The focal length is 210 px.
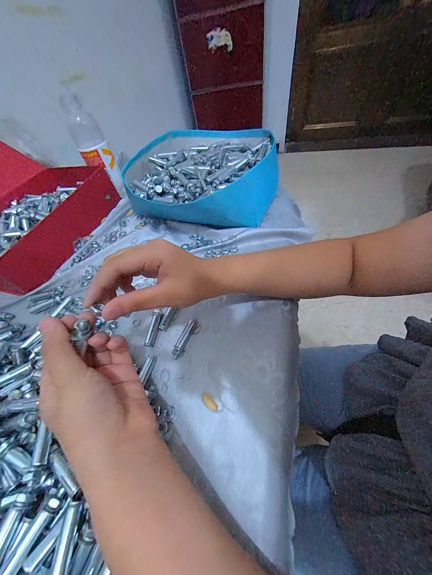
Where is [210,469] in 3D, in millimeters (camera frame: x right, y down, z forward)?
(-5, 168, 190)

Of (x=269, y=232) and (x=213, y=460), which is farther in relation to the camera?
(x=269, y=232)

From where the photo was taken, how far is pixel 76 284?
0.35 metres

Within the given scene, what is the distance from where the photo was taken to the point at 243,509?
17.3cm

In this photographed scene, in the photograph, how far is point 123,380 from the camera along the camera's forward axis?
181 millimetres

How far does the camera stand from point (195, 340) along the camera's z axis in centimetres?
26.7

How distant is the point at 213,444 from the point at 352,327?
101.6 cm

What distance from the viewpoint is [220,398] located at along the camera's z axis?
0.737 ft

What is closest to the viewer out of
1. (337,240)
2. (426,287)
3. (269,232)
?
(426,287)

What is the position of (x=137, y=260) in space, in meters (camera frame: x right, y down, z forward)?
(-0.065, -0.022, 0.171)

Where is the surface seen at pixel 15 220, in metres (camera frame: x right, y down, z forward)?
(-0.370, -0.125, 0.380)

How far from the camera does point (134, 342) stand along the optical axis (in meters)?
0.28

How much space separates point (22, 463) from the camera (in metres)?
0.19

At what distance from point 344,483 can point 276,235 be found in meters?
0.40

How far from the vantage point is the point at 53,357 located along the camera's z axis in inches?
5.64

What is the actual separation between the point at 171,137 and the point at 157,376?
0.51 metres

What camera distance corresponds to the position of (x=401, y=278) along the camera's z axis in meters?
0.25

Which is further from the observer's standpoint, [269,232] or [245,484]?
[269,232]

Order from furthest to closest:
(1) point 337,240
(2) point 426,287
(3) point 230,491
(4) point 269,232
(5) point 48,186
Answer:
(5) point 48,186
(4) point 269,232
(1) point 337,240
(2) point 426,287
(3) point 230,491

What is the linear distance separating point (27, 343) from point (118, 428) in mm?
212

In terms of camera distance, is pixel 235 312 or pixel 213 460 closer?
pixel 213 460

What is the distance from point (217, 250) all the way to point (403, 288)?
255 millimetres
